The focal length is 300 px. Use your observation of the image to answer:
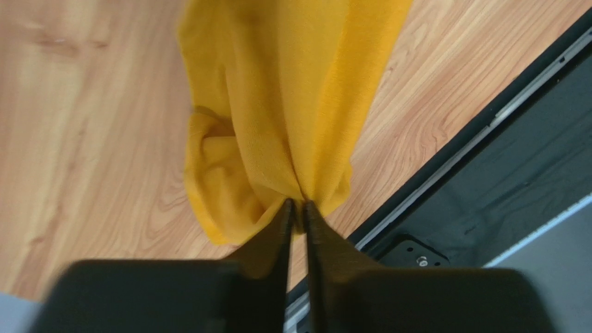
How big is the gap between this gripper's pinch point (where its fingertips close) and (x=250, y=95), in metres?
0.061

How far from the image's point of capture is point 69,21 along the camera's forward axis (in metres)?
0.196

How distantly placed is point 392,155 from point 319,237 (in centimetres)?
17.6

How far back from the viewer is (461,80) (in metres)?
0.220

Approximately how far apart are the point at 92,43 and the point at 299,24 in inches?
6.52

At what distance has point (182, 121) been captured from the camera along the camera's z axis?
0.770ft

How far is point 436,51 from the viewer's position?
0.686ft

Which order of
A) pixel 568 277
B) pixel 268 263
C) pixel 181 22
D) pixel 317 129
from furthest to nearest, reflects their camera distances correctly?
pixel 568 277 > pixel 181 22 > pixel 317 129 > pixel 268 263

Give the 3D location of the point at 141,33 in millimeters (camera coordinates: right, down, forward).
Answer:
(-107, -91, 200)

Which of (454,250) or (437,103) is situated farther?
(454,250)

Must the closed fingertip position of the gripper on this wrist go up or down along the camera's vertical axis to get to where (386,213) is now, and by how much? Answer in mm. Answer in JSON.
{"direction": "down", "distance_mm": 24}

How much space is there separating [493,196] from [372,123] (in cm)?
14.0

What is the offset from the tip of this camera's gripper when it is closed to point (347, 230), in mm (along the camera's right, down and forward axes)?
(48, 42, 151)

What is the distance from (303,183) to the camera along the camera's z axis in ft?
0.448

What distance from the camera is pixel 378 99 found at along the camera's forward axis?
0.745 ft

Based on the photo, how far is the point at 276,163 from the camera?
0.460ft

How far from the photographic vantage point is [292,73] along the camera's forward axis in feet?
0.415

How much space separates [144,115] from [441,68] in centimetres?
22.5

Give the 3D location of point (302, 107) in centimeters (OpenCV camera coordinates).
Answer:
(0.1, -2.6, 12.8)

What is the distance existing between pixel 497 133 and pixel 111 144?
1.040 feet

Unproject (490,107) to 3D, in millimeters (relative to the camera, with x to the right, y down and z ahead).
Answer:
(150, -49, 234)

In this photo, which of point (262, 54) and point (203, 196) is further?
point (203, 196)

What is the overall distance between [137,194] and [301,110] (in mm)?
213

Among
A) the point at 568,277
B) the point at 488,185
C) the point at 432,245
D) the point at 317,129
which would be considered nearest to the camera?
the point at 317,129

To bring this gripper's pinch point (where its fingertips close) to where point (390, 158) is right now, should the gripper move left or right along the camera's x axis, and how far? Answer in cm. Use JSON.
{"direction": "right", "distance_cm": 7.8}

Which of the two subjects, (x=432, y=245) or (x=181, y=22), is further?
(x=432, y=245)

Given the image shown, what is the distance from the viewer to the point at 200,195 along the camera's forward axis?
20.8 cm
